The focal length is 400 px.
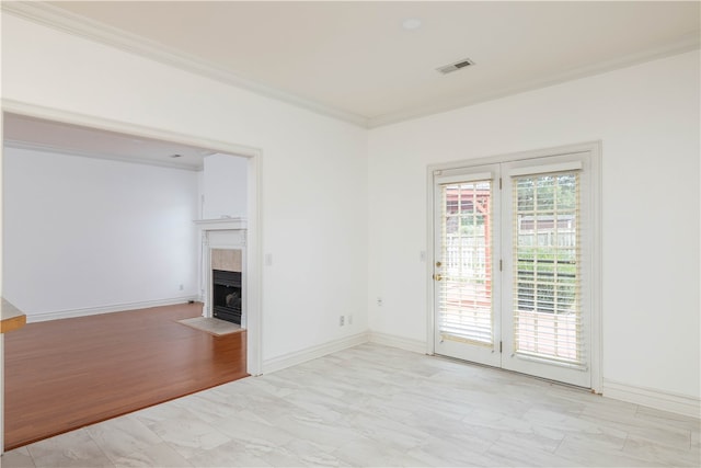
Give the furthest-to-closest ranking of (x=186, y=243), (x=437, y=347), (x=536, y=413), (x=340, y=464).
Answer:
(x=186, y=243)
(x=437, y=347)
(x=536, y=413)
(x=340, y=464)

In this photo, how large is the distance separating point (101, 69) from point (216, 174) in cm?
417

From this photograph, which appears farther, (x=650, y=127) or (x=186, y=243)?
(x=186, y=243)

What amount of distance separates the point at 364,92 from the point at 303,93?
2.08ft

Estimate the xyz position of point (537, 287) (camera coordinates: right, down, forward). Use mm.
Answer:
(1777, 511, 3818)

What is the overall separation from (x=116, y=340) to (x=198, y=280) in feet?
10.4

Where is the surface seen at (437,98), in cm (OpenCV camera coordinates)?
(94, -147, 435)

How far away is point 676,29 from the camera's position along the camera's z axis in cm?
291

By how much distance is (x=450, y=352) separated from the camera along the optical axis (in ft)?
14.6

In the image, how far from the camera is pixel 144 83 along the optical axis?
10.4 feet

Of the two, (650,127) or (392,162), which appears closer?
(650,127)

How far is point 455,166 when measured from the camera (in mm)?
4441

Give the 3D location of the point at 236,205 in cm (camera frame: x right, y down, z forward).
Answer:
(-191, -47, 669)

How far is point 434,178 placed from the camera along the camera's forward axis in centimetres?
461

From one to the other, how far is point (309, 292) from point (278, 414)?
1584mm

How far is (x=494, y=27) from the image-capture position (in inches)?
114

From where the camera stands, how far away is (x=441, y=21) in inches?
111

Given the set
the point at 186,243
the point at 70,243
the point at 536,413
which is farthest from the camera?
the point at 186,243

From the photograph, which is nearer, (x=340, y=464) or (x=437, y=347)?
(x=340, y=464)

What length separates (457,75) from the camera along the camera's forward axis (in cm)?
373

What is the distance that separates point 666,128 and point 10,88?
4.73 metres

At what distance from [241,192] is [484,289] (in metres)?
4.15

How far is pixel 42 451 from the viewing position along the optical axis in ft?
8.48
